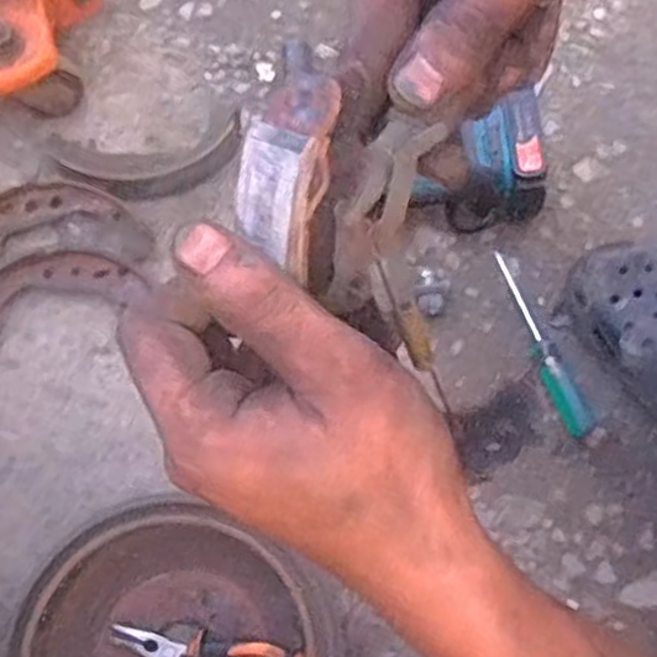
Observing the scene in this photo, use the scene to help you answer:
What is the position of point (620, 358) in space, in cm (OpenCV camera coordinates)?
(24.6, 2.6, 68.6)

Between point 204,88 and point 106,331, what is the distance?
0.254 meters

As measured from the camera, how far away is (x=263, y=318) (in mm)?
225

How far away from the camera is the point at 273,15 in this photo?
84.7 cm

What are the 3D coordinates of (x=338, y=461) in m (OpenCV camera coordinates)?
(0.003, 0.036, 0.224)

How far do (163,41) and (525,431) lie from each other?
0.508 m

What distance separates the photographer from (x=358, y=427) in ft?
0.741

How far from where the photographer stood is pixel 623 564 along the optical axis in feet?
2.136

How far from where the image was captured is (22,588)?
2.227ft

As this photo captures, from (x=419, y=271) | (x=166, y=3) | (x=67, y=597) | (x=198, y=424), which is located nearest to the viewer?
(x=198, y=424)

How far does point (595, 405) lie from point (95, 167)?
1.565 feet

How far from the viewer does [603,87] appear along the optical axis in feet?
2.597

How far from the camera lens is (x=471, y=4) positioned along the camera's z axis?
24.5cm

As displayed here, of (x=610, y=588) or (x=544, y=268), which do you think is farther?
(x=544, y=268)

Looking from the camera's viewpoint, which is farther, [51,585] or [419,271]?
[419,271]

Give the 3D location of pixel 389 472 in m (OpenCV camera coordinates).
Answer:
(0.017, 0.040, 0.229)

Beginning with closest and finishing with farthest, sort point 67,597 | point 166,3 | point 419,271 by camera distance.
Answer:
point 67,597, point 419,271, point 166,3

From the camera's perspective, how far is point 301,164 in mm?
228

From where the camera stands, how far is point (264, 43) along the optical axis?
836mm

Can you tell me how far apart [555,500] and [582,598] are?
8.1cm

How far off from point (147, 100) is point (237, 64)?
9.2cm

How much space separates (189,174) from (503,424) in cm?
35.6

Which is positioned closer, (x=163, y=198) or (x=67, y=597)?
(x=67, y=597)
